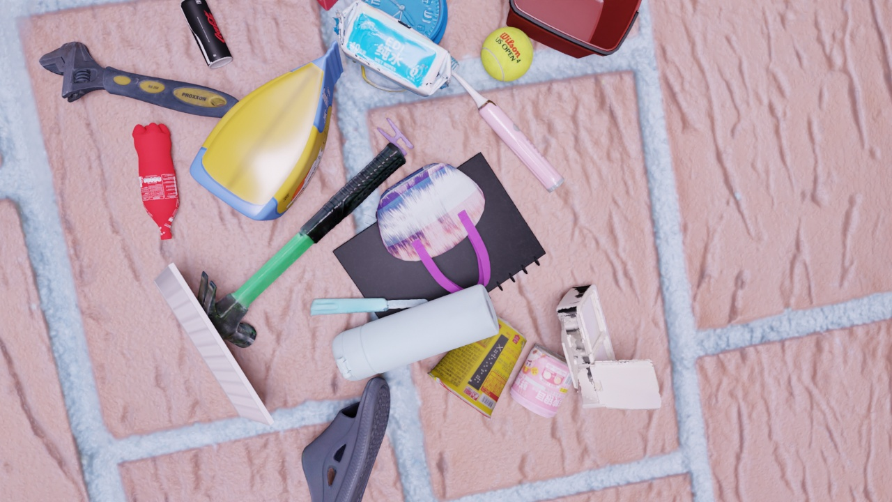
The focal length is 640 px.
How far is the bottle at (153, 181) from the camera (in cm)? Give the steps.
Edge pixels: (150, 123), (167, 239)
Real size across the view ~ 14.4 cm
Size in pixels = sqrt((167 - 150)**2 + (239 - 123)**2) = 117 px
Distance = focal length * real size / size in pixels = 640 * 14.4 / 117 = 78.8 cm
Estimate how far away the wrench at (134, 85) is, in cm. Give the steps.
Edge pixels: (43, 56), (221, 118)
Real size across the view ~ 21.9 cm
Size in pixels = sqrt((221 - 43)**2 + (118 - 56)**2) = 188 px
Distance = focal length * real size / size in pixels = 640 * 21.9 / 188 = 74.6 cm
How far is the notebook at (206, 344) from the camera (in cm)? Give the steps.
Edge pixels: (162, 270), (260, 423)
Real size across the view ~ 21.7 cm
Size in pixels = sqrt((260 - 162)**2 + (423 - 270)**2) = 182 px
Distance = focal length * real size / size in pixels = 640 * 21.7 / 182 = 76.3 cm
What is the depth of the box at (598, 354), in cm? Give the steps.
Edge pixels: (587, 285), (626, 409)
Real size across the view ~ 16.1 cm
Size in pixels = sqrt((626 - 587)**2 + (409 - 285)**2) = 130 px
Distance = focal length * real size / size in pixels = 640 * 16.1 / 130 = 79.3 cm
